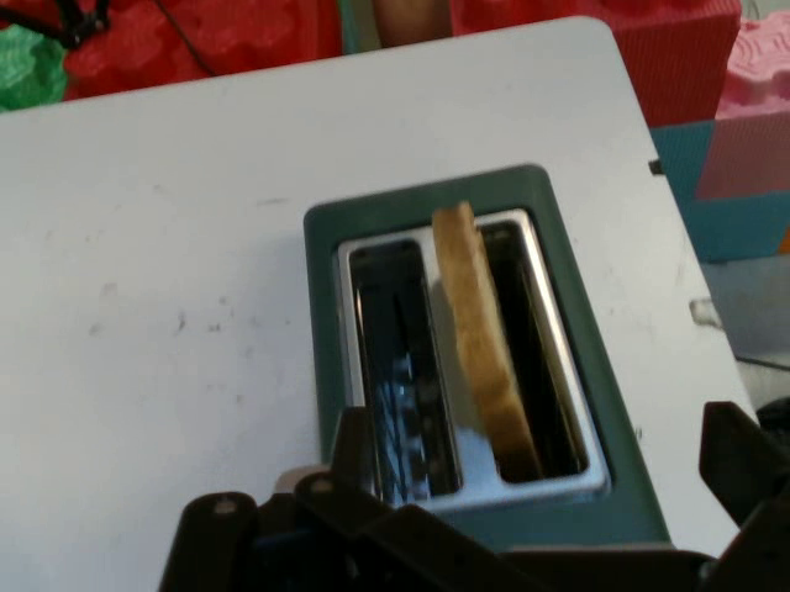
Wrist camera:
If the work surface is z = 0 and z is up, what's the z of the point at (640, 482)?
6.3 inches.
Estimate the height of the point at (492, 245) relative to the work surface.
5.8 inches.
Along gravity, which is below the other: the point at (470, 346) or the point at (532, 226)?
The point at (532, 226).
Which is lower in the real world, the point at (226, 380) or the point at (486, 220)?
The point at (226, 380).
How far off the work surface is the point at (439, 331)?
6.4 inches.
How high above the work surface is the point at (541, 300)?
6.3 inches.
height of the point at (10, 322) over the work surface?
0.0 inches.
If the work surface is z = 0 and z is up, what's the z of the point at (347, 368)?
6.3 inches.
